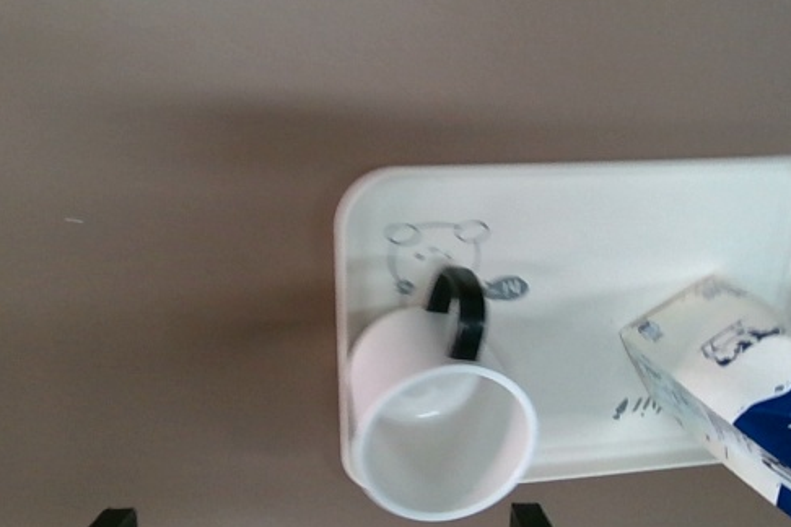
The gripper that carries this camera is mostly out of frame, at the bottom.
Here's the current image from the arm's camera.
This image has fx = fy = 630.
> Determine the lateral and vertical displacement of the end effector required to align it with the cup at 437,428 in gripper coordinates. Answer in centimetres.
5.5 cm right / 5.5 cm down
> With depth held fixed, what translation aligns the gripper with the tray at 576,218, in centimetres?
13.5 cm right / 8.1 cm up
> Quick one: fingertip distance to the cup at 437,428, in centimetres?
approx. 25.7 cm
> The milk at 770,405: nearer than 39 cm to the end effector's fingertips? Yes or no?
yes
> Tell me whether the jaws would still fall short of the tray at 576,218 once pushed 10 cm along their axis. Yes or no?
yes
